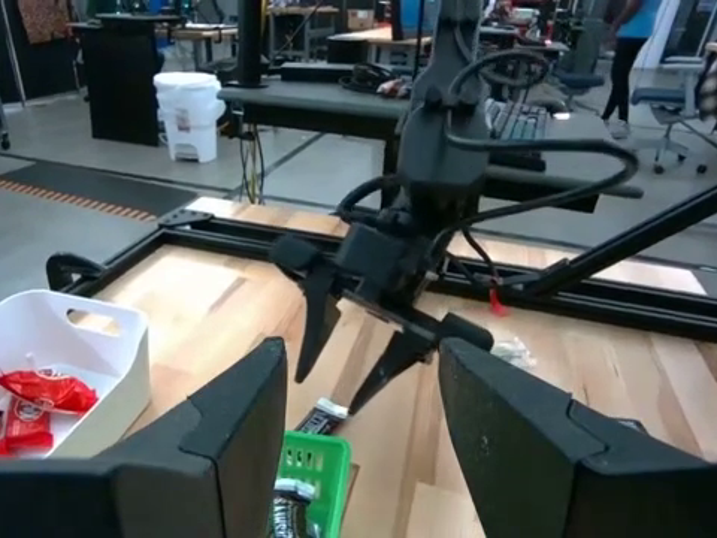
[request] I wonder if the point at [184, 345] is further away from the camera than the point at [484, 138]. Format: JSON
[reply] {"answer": true}
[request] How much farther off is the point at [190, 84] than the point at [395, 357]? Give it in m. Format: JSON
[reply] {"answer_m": 3.063}
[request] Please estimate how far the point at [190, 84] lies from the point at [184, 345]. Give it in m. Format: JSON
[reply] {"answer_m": 3.420}
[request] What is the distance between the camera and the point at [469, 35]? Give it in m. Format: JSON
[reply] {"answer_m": 0.363}
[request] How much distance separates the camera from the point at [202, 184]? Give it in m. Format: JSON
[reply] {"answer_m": 3.377}
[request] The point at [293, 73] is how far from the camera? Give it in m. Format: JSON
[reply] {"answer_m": 1.139}
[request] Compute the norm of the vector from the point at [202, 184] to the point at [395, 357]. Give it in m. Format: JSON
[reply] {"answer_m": 3.295}
